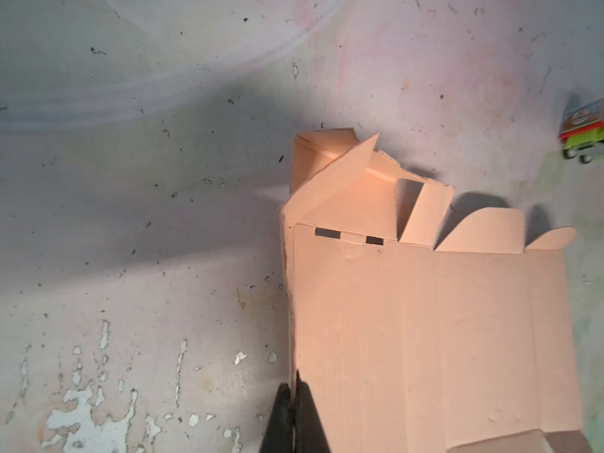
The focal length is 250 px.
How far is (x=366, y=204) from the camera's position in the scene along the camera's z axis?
0.172 m

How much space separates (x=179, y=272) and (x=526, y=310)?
0.299m

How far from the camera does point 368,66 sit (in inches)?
7.60

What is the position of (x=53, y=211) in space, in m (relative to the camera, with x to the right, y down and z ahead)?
(-0.140, -0.008, 0.138)

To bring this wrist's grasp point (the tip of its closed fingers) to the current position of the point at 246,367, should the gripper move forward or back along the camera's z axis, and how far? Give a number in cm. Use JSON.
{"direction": "forward", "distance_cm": 8.0}

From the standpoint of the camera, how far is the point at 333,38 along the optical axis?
18.5 cm

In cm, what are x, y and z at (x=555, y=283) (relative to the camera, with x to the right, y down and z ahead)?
(24.6, 5.2, 25.4)

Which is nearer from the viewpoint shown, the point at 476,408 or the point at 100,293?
the point at 100,293

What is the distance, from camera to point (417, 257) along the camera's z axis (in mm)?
199

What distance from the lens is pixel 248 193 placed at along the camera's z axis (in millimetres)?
169

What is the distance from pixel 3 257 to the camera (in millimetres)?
131

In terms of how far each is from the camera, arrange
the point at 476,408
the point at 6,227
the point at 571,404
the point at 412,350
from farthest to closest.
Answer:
1. the point at 571,404
2. the point at 476,408
3. the point at 412,350
4. the point at 6,227

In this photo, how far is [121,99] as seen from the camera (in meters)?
0.148

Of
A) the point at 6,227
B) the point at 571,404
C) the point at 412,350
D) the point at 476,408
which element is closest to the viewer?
the point at 6,227

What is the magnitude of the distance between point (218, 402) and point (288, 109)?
192mm

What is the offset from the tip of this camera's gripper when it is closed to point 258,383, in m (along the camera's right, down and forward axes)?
(-0.027, 0.046, 0.083)

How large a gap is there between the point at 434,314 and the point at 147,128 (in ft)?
0.773

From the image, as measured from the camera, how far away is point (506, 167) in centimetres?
23.4

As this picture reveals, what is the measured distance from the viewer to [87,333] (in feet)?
0.468

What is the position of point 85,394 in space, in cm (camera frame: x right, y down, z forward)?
(-13.2, 9.6, 14.2)

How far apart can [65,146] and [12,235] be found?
53 millimetres

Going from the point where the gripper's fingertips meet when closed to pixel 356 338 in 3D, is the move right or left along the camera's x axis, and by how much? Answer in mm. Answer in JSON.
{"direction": "right", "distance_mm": 41}

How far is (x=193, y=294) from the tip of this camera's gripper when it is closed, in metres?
0.097

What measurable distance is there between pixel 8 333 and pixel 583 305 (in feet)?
1.568

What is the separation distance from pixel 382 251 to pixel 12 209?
0.727 ft

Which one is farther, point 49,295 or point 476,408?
point 476,408
